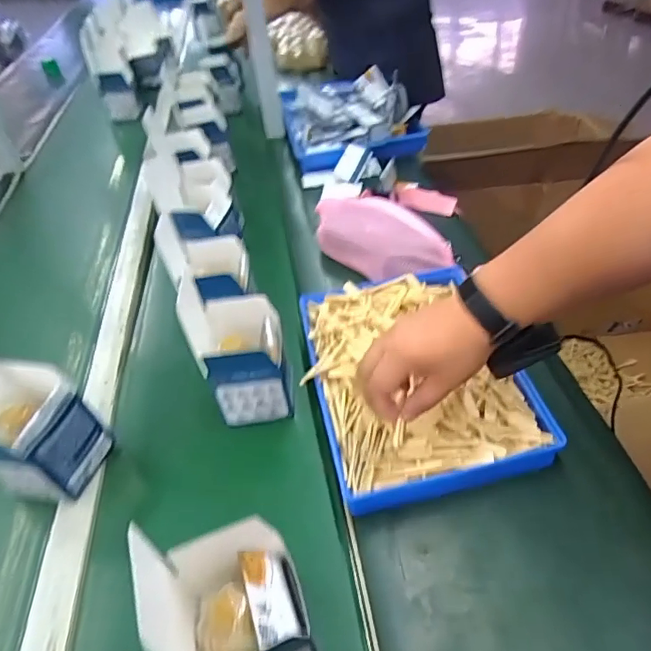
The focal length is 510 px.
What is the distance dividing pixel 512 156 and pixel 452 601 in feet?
3.000

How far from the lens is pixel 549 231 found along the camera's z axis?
395 mm

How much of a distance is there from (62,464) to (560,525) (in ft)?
1.663

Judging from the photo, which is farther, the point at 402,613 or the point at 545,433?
the point at 545,433

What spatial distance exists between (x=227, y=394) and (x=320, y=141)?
70.0 centimetres

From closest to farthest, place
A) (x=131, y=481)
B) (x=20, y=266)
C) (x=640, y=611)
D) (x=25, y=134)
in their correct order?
(x=640, y=611), (x=131, y=481), (x=20, y=266), (x=25, y=134)

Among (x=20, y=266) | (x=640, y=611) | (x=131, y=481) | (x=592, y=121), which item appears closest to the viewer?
(x=640, y=611)

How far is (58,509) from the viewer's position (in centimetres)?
56.8

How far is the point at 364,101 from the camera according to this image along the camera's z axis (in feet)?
3.737

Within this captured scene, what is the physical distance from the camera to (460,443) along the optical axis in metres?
0.513

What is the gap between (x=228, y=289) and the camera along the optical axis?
0.642 m

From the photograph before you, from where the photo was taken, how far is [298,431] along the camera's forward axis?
25.09 inches

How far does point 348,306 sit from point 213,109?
2.158 ft

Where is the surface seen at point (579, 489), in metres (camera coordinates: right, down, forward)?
(0.260, 0.167, 0.493)

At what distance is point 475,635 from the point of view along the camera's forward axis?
414mm

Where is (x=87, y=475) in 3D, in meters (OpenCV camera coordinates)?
(-0.253, 0.163, 0.583)

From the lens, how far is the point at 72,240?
123.0 centimetres

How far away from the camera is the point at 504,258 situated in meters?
0.419

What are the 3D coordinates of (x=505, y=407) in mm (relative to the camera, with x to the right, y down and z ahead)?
(197, 90, 537)

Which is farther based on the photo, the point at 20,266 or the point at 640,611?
the point at 20,266

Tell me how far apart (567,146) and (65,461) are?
1.055 m

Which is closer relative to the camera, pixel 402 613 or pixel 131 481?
pixel 402 613

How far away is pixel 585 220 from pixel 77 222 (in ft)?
3.826
